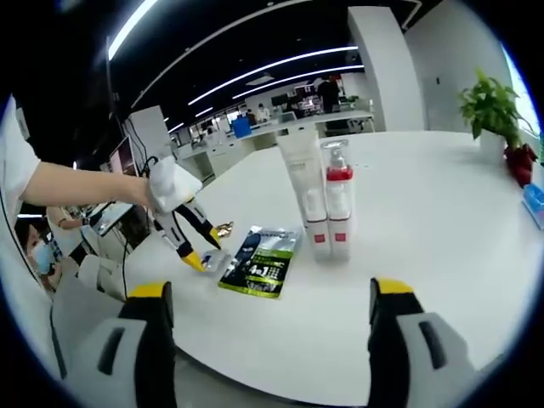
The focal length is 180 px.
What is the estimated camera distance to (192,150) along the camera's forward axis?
339.0cm

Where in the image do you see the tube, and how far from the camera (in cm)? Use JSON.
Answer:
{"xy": [299, 173], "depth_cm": 25.1}

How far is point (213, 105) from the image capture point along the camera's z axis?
16.735 feet

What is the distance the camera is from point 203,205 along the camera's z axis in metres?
0.623

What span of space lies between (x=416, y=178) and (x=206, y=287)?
1.835 feet

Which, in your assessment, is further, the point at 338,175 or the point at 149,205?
the point at 149,205

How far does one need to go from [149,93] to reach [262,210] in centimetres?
460.7

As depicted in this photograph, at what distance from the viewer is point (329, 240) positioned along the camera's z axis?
23.2 centimetres

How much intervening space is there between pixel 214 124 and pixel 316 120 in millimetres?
3967

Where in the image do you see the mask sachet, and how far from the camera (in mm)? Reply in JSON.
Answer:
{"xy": [259, 262], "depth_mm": 295}

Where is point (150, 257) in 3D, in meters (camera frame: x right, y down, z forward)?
(-0.344, 0.155, 0.409)

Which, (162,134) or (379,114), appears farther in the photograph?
(162,134)

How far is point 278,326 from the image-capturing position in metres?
0.184

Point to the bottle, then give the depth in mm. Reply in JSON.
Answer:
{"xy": [338, 204], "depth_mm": 207}

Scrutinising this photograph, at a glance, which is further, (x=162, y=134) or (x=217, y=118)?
(x=217, y=118)

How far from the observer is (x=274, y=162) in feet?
2.728

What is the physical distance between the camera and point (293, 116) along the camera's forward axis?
127.07 inches

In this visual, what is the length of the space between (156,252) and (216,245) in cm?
23.5

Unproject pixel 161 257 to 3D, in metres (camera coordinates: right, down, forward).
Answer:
(-0.289, 0.146, 0.393)

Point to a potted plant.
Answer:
(494, 116)

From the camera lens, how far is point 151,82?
96.38 inches
